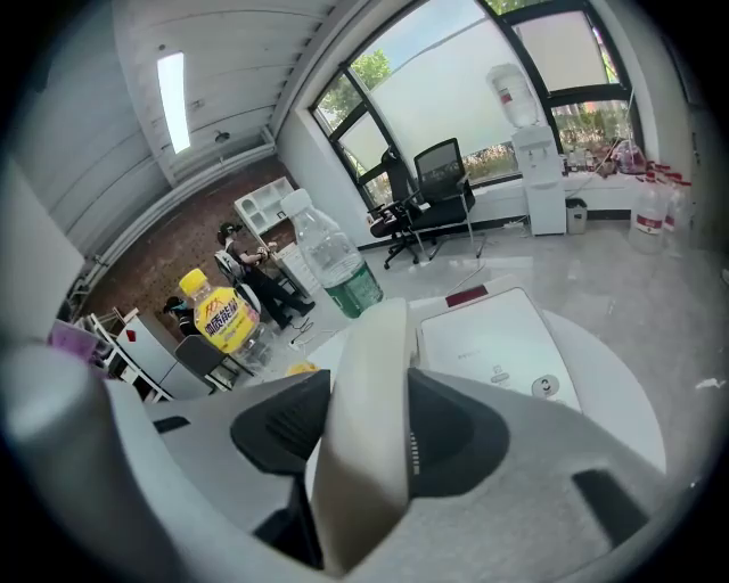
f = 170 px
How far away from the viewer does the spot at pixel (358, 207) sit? 104.4 in.
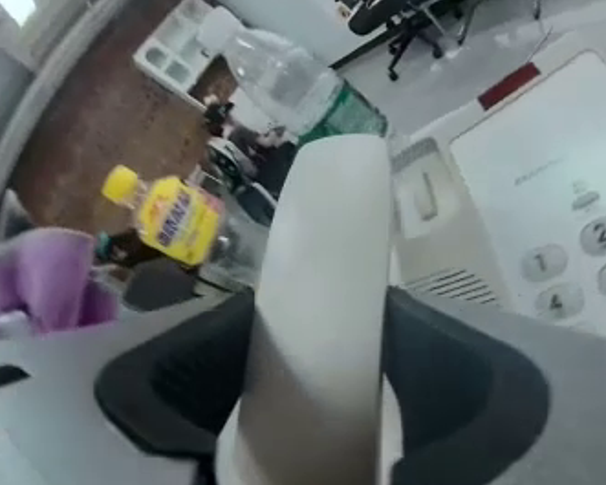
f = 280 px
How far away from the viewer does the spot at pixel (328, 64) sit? 109.4 in.
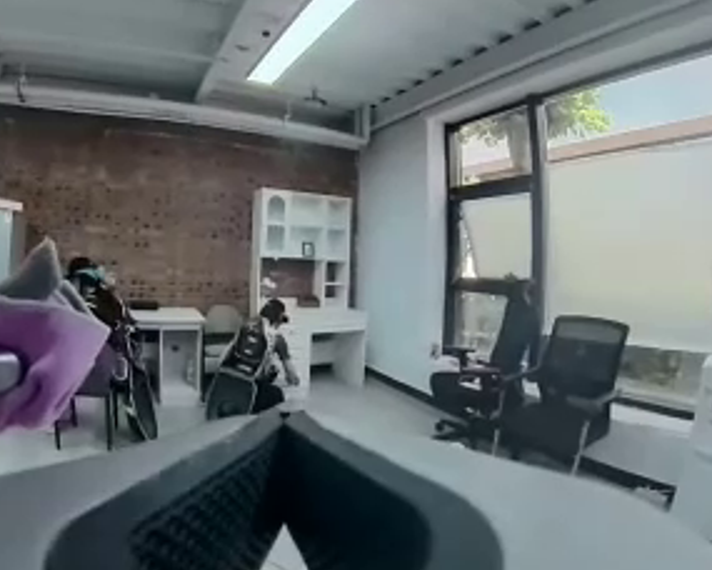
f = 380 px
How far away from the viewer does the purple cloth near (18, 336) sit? 6.9 in.
